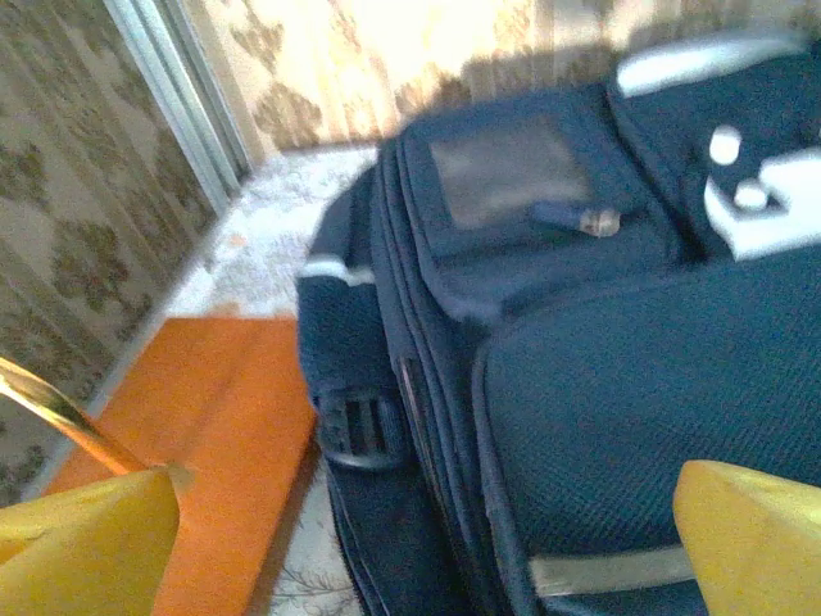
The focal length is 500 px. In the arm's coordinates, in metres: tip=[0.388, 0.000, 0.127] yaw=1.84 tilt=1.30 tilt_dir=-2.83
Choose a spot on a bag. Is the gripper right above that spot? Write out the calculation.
Bag: pixel (534, 334)
Spot straight below the gripper: (461, 605)
Gap right in the picture: about 0.035 m
Gap up in the picture: about 0.091 m
Picture right, in the arm's axes = (cos(yaw), sin(yaw)) = (cos(1.84), sin(1.84)) = (-0.266, 0.964)
Picture up, in the arm's axes = (-sin(yaw), cos(yaw)) = (-0.964, -0.266)
Move = gap right * picture right + gap up * picture up = 0.035 * (-0.266, 0.964) + 0.091 * (-0.964, -0.266) = (-0.097, 0.010) m
New position = tip + move = (0.388, 0.000) + (-0.097, 0.010) = (0.291, 0.010) m
Distance to move = sqrt((-0.097)^2 + 0.010^2) = 0.098 m
Lined up (within 0.02 m)? 0.098 >= 0.02, so no
